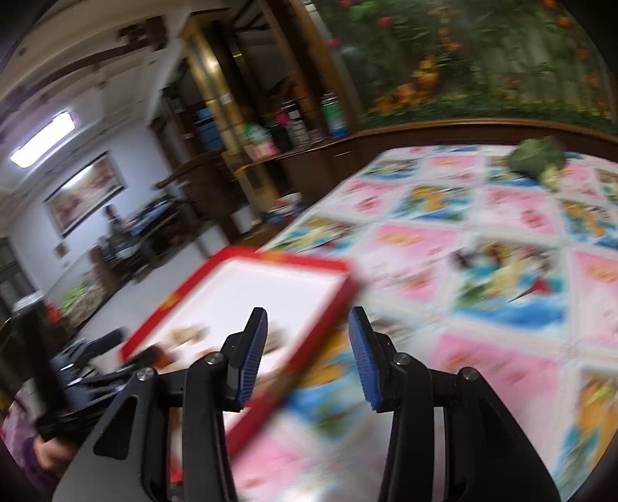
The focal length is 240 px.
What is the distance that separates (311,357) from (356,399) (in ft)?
0.184

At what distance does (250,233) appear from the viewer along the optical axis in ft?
4.191

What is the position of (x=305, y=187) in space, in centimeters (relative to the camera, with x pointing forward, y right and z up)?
(175.0, -0.6, 51.1)

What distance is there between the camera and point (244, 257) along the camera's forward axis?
0.376 meters

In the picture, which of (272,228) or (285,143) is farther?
(285,143)

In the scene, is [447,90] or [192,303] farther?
[447,90]

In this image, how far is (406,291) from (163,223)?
3809mm

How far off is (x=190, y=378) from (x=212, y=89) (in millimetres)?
2529

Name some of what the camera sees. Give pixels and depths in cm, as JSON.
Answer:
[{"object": "tablecloth", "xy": [502, 270], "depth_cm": 18.6}]

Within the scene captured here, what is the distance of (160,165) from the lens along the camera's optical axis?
4096 mm

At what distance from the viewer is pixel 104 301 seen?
2.934 metres

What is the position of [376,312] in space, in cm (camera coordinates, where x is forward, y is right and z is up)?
(22.3, 6.8, -5.7)

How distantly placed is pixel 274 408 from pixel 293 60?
1.780m

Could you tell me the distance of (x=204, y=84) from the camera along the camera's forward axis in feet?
5.803

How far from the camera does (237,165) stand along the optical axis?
6.463ft

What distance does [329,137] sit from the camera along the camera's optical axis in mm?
1489

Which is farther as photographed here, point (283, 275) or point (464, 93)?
point (464, 93)

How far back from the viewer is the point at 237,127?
6.223 feet
